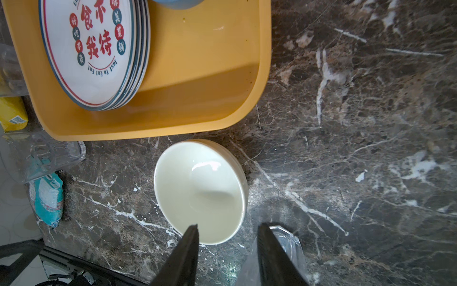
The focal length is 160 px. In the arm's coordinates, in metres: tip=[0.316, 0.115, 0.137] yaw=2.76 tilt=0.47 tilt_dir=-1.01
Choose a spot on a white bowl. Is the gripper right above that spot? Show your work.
White bowl: at (200, 190)
Spot straight below the gripper: (263, 164)
Gap right in the picture ≈ -0.092 m
Gap up in the picture ≈ -0.048 m
Picture right, in the arm's axes = (cos(yaw), sin(yaw)) = (cos(2.76), sin(2.76)) = (-0.928, 0.372)
Picture up, in the arm's axes = (-sin(yaw), cos(yaw)) = (-0.372, -0.928)
Move = gap right · picture right + gap up · picture up = -0.092 · (-0.928, 0.372) + (-0.048) · (-0.372, -0.928) = (0.103, 0.010) m
Goal = tip + move = (0.316, 0.115) + (0.103, 0.010) = (0.419, 0.125) m
Length of the move = √(0.103² + 0.010²) = 0.103 m
Lined up (within 0.02 m)? 0.103 ≥ 0.02, so no
